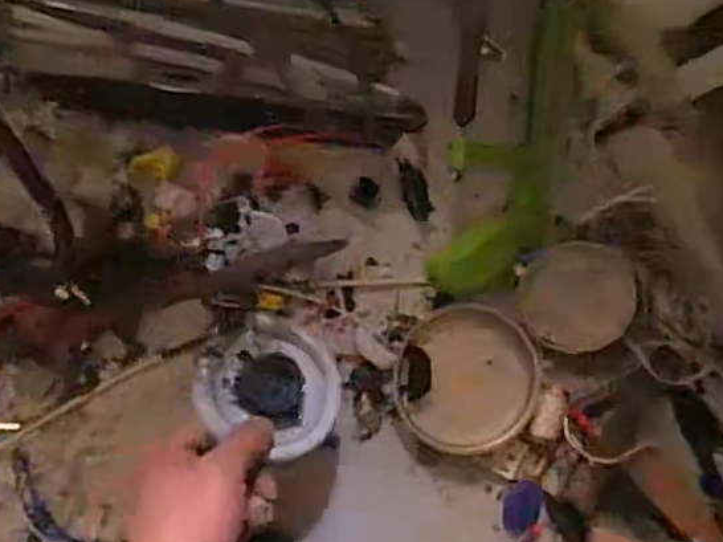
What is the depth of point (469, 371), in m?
0.590
